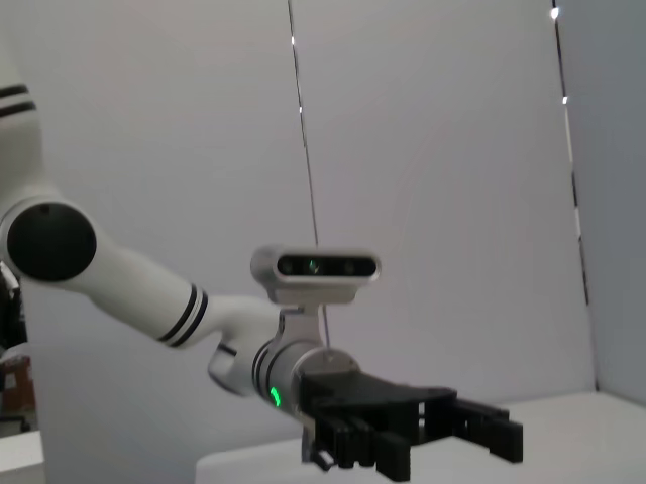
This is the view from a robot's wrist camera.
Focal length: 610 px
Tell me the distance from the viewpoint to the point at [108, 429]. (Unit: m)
Roughly 0.838 m.

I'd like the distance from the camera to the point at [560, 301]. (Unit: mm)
Roughly 933 mm.

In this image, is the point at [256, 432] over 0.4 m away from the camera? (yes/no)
Yes.

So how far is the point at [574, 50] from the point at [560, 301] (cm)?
Roughly 36.8 cm.

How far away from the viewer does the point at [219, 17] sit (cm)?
Roughly 84.2 cm.

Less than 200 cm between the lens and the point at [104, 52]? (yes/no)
Yes.

